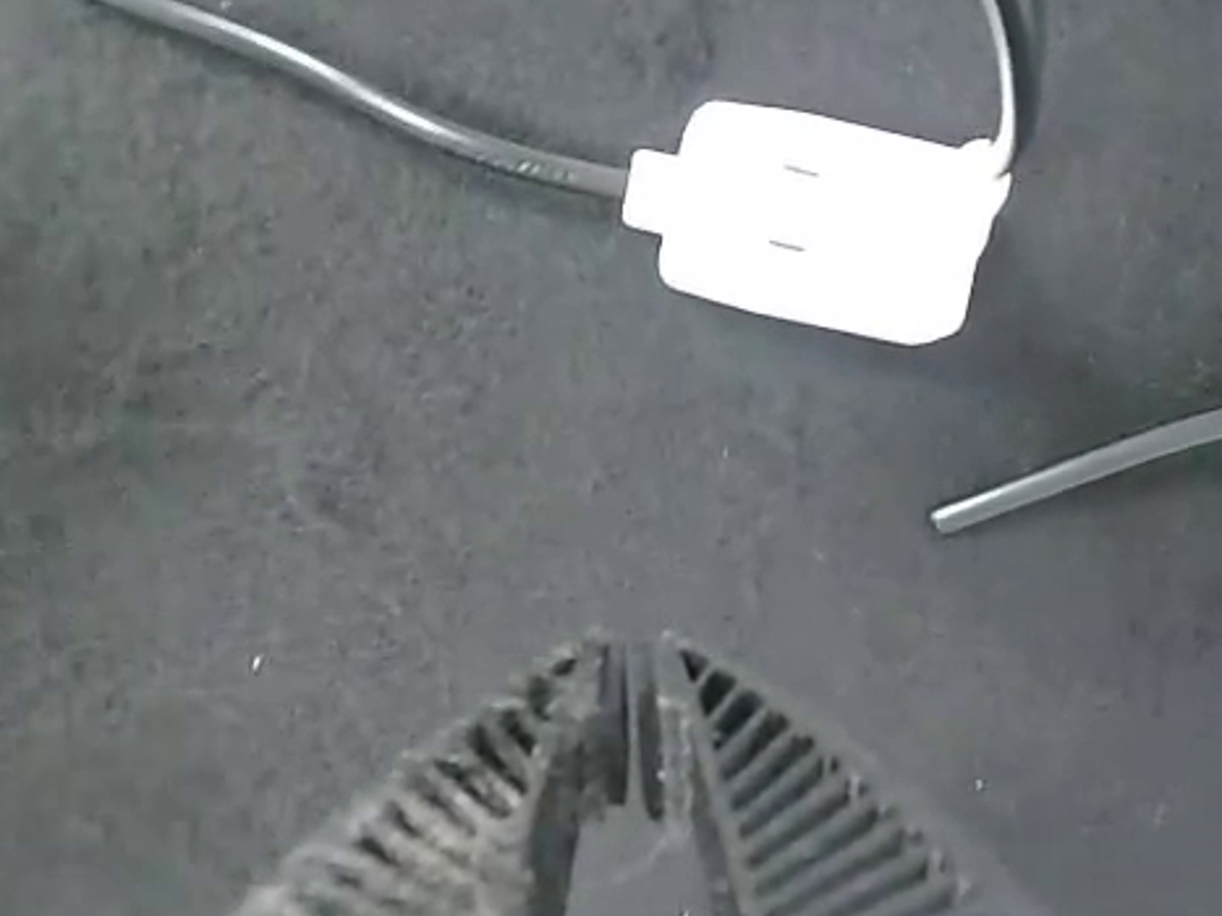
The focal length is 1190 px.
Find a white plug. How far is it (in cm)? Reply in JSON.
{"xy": [794, 215], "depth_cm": 19.2}
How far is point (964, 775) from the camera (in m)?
0.209
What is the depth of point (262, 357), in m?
0.194
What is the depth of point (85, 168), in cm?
19.0
